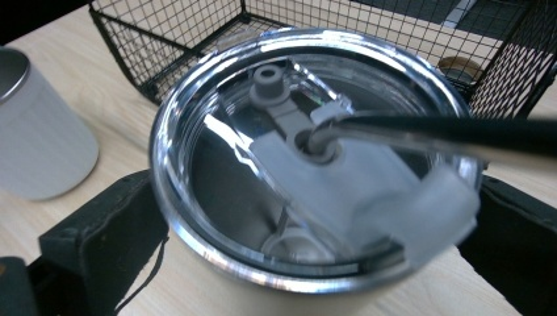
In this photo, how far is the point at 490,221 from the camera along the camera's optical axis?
0.070 meters

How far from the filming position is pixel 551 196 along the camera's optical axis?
0.788ft

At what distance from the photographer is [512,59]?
0.205 metres

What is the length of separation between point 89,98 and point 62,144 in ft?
0.403

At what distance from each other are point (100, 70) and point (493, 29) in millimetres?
1721

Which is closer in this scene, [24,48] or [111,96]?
[111,96]

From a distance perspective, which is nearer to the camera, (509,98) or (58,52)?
(509,98)

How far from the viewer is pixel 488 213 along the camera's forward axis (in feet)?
0.229

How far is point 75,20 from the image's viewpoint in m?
0.437

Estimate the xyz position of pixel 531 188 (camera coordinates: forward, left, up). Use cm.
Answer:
(24.5, -21.9, -2.7)

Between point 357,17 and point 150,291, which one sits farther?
point 357,17

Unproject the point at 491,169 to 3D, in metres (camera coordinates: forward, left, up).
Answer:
(0.258, -0.195, -0.010)

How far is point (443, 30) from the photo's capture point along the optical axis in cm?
39.2

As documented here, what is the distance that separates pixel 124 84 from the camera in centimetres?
34.4

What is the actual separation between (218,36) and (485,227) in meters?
0.397

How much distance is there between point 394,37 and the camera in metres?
0.388

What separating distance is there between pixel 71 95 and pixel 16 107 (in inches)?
6.53

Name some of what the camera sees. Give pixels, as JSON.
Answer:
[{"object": "clear lid", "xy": [315, 158]}]
